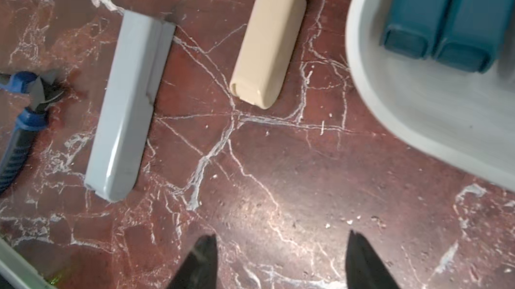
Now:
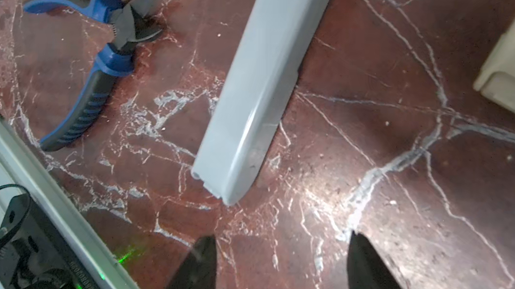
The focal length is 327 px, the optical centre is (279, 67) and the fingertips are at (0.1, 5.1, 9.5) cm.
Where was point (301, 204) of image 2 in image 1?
[164, 193]
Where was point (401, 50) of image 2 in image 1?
[209, 80]
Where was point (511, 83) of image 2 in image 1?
[242, 87]
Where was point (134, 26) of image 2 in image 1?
[43, 91]
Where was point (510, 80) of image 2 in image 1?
[241, 86]
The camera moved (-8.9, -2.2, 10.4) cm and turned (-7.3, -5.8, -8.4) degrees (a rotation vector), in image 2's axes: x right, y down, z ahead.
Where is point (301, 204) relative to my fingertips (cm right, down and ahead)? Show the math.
In image 1: (164, 193)
Lens distortion: small
Without the rotation = (164, 193) rotated by (7.3, 5.8, 8.4) degrees = (190, 130)
Shift in x = 190 − 301 = -111 px
Pixels from centre = 190 − 279 = -89 px
Depth = (focal length × move right − pixels from centre × move ahead) ÷ shift = (327 × (-8.9) − (-89) × 10.4) ÷ (-111) = (-2910.3 − (-925.6)) ÷ (-111) = -1984.7 ÷ (-111) = 17.9 cm
Right of the camera ≈ 1.2 cm
Down from the camera ≈ 7.0 cm
Offset = (right, down, depth) − fingertips = (1.2, 7.0, 17.9) − (0.1, 5.1, 9.5) = (1.1, 1.9, 8.4) cm
Would closing now pinch that exact spot? no
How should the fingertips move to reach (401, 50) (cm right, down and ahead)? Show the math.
In image 1: (209, 80)
Lens distortion: small
Without the rotation = (209, 80) rotated by (7.3, 5.8, 8.4) degrees = (245, 31)
Shift in x = 245 − 401 = -156 px
Pixels from centre = 245 − 279 = -34 px
Depth = (focal length × move right − pixels from centre × move ahead) ÷ shift = (327 × (-8.9) − (-34) × 10.4) ÷ (-156) = (-2910.3 − (-353.6)) ÷ (-156) = -2556.7 ÷ (-156) = 16.4 cm
Right of the camera = (x − centre x) × depth ÷ focal length = (401 − 279) × 16.4 ÷ 327 = 6.1 cm
Down from the camera = (y − centre y) × depth ÷ focal length = (50 − 67) × 16.4 ÷ 327 = -0.9 cm
Offset = (right, down, depth) − fingertips = (6.1, -0.9, 16.4) − (0.1, 5.1, 9.5) = (6.0, -6.0, 6.9) cm
Would closing now pinch that exact spot? no
